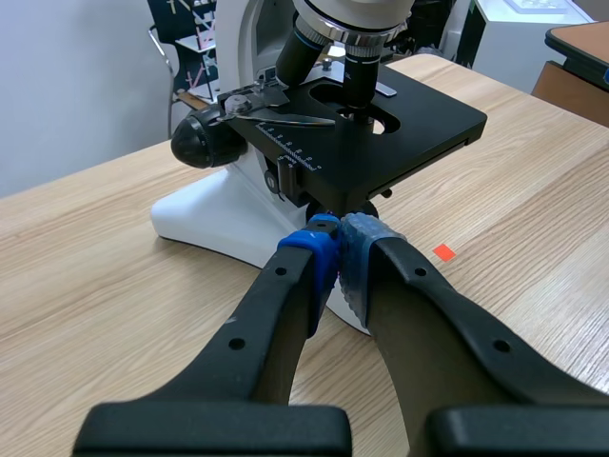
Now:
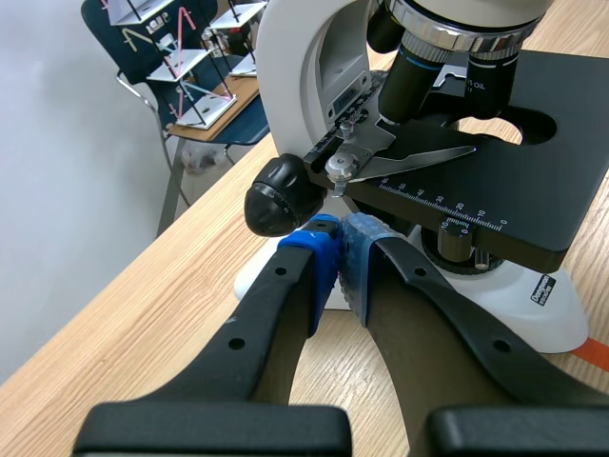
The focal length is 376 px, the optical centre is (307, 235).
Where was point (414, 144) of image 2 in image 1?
[298, 109]
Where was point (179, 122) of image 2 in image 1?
[191, 91]
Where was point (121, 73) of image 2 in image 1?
[154, 28]
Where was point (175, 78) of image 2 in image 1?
[199, 49]
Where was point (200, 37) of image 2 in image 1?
hidden
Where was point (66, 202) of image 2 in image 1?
[57, 121]
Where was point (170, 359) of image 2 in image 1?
[75, 252]
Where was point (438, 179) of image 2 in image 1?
[297, 132]
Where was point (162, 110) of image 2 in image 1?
[179, 75]
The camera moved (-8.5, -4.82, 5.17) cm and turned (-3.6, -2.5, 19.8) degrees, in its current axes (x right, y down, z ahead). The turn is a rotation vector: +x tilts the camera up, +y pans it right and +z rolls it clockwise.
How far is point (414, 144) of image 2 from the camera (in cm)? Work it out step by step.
Match in image 1: (298, 109)
Lens distortion: small
With the camera's turn undone = (298, 109) rotated by (3.6, 2.5, -19.8) degrees = (267, 91)
Shift in x = 267 − 414 = -147 px
Pixels from centre = 267 − 307 = -40 px
Depth = (focal length × move right − pixels from centre × move ahead) / shift = (376 × (-8.5) − (-40) × 5.17) / (-147) = (-3196 − (-206.8)) / (-147) = -2989.2 / (-147) = 20.3 cm
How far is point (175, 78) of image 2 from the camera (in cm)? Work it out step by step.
Match in image 1: (199, 49)
Lens distortion: small
With the camera's turn undone = (199, 49) rotated by (3.6, 2.5, -19.8) degrees = (152, 68)
Shift in x = 152 − 175 = -23 px
Pixels from centre = 152 − 307 = -155 px
Depth = (focal length × move right − pixels from centre × move ahead) / shift = (376 × (-8.5) − (-155) × 5.17) / (-23) = (-3196 − (-801.35)) / (-23) = -2394.65 / (-23) = 104.1 cm
